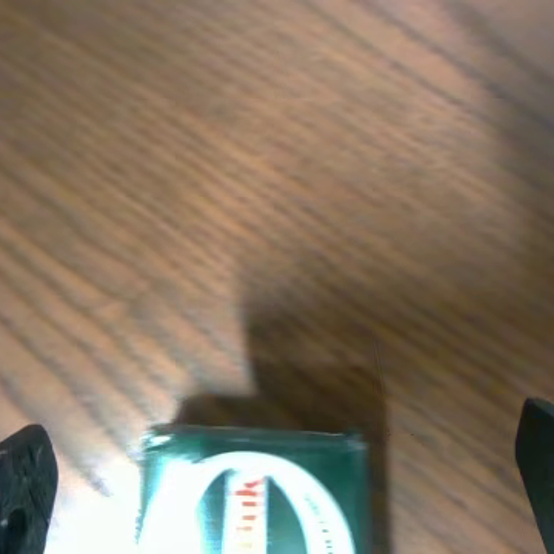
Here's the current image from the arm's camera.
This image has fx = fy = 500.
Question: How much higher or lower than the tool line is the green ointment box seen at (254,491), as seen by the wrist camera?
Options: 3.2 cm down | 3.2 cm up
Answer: 3.2 cm down

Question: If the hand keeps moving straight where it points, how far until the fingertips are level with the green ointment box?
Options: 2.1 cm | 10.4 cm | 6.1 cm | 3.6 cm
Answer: 2.1 cm

